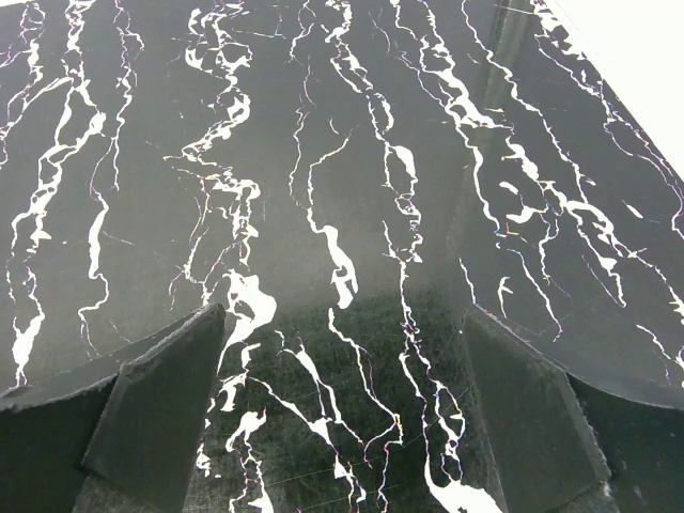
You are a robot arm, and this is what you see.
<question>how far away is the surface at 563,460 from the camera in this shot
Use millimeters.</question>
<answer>About 82 millimeters.</answer>
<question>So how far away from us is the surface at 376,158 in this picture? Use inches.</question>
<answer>It's about 10.5 inches away.</answer>
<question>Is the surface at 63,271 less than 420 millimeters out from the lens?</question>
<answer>Yes.</answer>
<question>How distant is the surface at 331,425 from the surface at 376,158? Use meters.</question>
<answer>~0.161 meters</answer>
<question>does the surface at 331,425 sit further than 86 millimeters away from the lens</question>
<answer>Yes.</answer>
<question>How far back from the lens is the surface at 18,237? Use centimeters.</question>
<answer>Roughly 26.0 centimeters.</answer>
